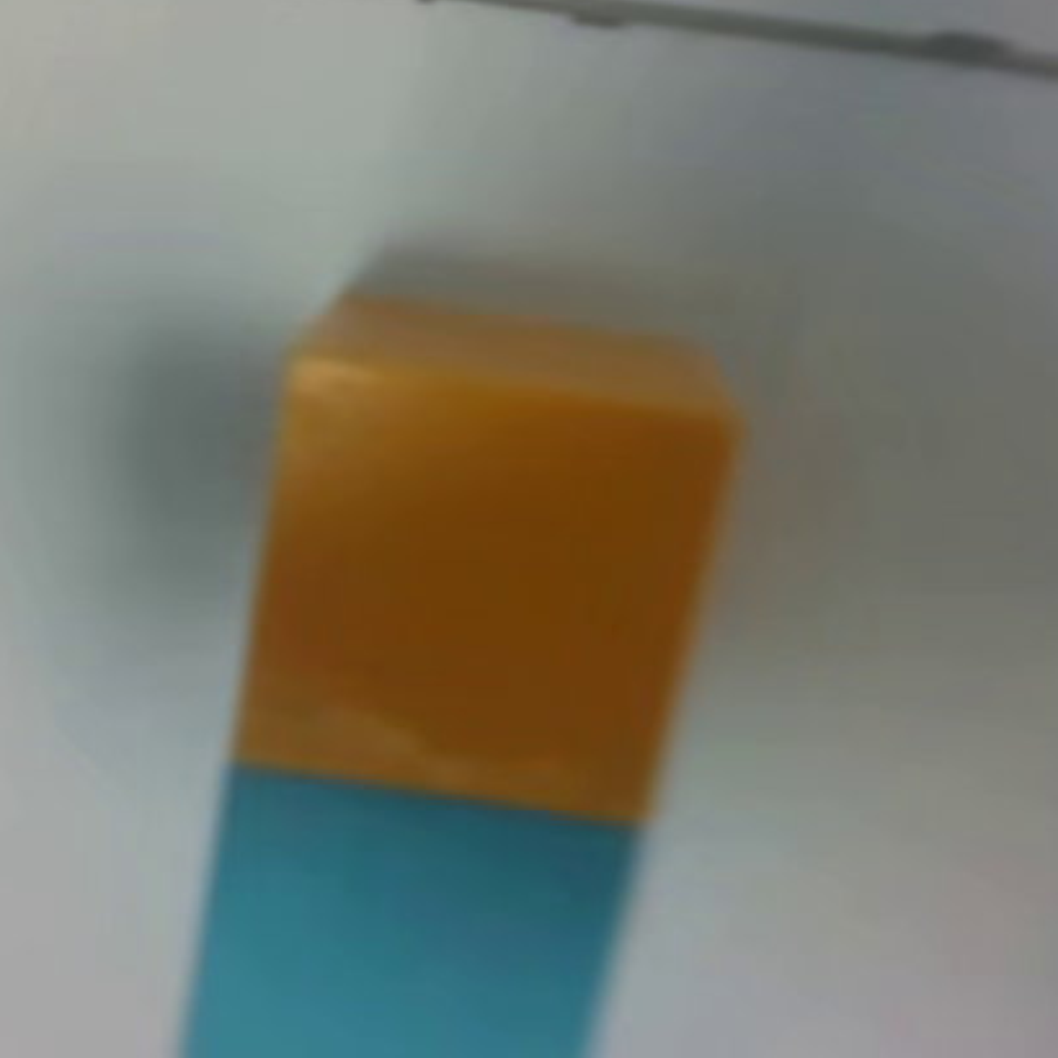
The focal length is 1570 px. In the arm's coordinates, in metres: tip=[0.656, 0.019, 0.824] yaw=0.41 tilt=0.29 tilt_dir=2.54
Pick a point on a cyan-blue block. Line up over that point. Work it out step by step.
Cyan-blue block: at (388, 922)
Where the gripper would land: (453, 715)
Error right in the image ≈ -0.007 m
Error up in the image ≈ -0.021 m
Image right, in the arm's axes = (cos(yaw), sin(yaw)) = (cos(0.41), sin(0.41)) = (0.917, 0.399)
Image up, in the arm's axes = (-sin(yaw), cos(yaw)) = (-0.399, 0.917)
Move = error right * image right + error up * image up = -0.007 * (0.917, 0.399) + (-0.021) * (-0.399, 0.917) = (0.002, -0.022) m
Goal = tip + move = (0.656, 0.019) + (0.002, -0.022) = (0.658, -0.003) m
Distance to move = sqrt(0.002^2 + (-0.022)^2) = 0.022 m
Already lined up (within 0.02 m)? 0.022 >= 0.02, so no
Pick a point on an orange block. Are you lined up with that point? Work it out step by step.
Orange block: at (445, 664)
Where the gripper would land: (453, 715)
Error right in the image ≈ -0.001 m
Error up in the image ≈ 0.005 m
Image right, in the arm's axes = (cos(yaw), sin(yaw)) = (cos(0.41), sin(0.41)) = (0.917, 0.399)
Image up, in the arm's axes = (-sin(yaw), cos(yaw)) = (-0.399, 0.917)
Move = error right * image right + error up * image up = -0.001 * (0.917, 0.399) + 0.005 * (-0.399, 0.917) = (-0.003, 0.004) m
Goal = tip + move = (0.656, 0.019) + (-0.003, 0.004) = (0.653, 0.023) m
Distance to move = sqrt((-0.003)^2 + 0.004^2) = 0.005 m
Lined up (within 0.02 m)? 0.005 < 0.02, so yes
